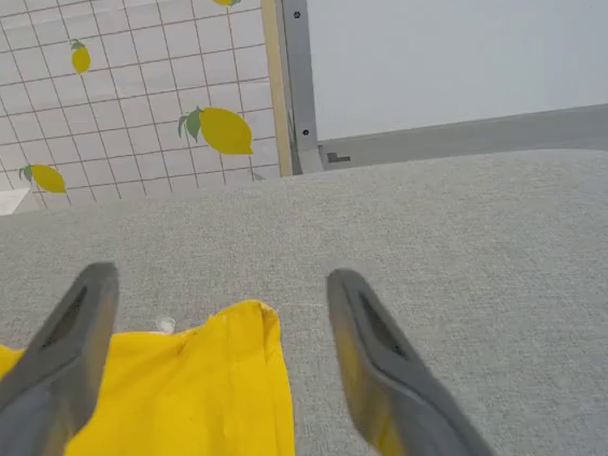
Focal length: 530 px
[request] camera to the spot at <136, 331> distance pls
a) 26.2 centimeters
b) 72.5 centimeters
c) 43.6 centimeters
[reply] a
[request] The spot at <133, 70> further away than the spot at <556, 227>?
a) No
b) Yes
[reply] b
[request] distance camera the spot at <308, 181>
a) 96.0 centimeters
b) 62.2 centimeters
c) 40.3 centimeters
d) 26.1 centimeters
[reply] c
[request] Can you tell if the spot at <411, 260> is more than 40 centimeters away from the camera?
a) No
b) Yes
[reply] a
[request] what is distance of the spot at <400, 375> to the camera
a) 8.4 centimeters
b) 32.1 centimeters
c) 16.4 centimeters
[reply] a
